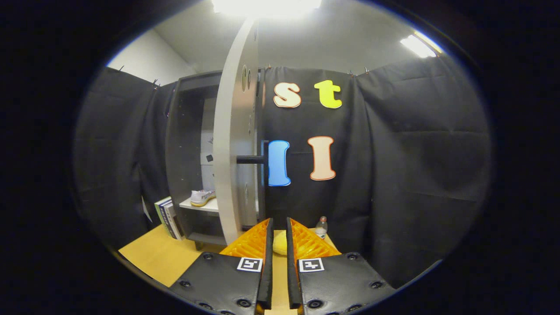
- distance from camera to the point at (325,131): 36.7 in.
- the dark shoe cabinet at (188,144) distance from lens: 23.4 in.
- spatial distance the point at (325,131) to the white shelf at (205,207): 34.2 in.
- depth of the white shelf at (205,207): 19.3 in.
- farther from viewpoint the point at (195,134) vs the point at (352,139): The point at (352,139).
